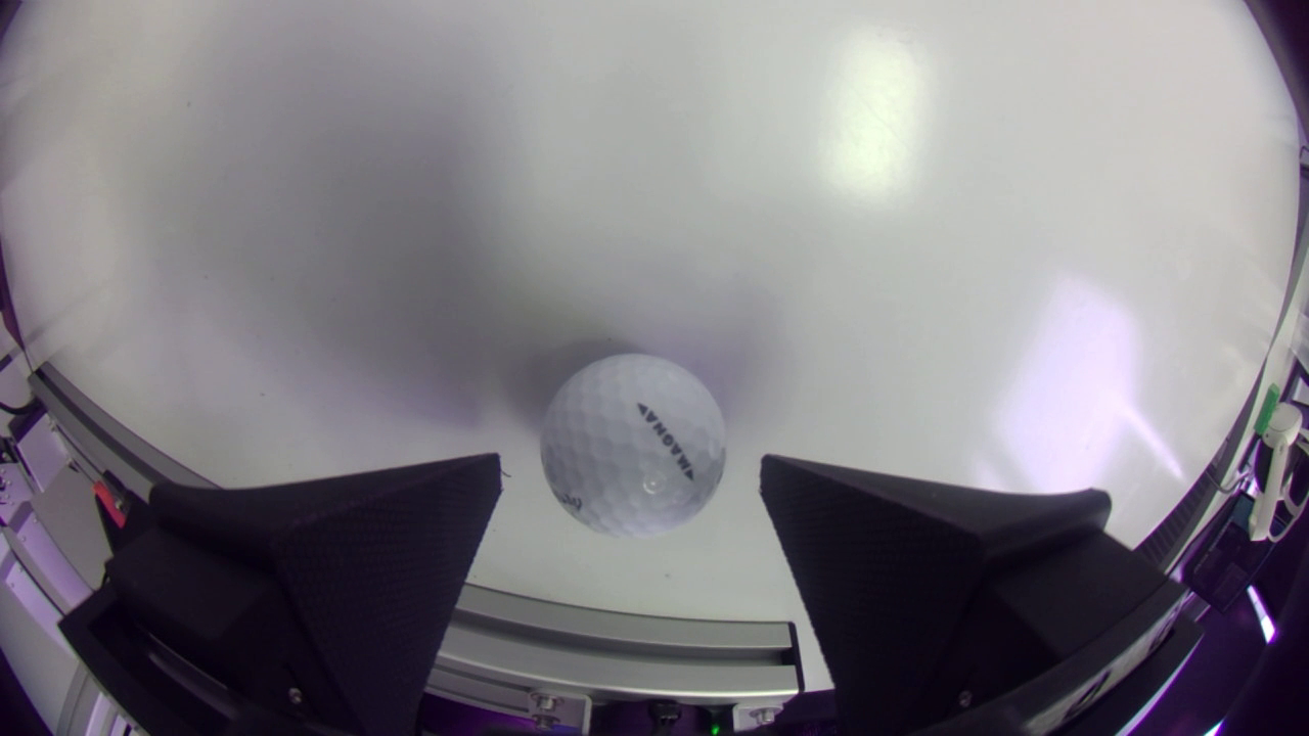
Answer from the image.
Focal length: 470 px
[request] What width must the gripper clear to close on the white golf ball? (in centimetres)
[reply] 4.1 cm
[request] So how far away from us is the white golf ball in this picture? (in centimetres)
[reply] 9.2 cm
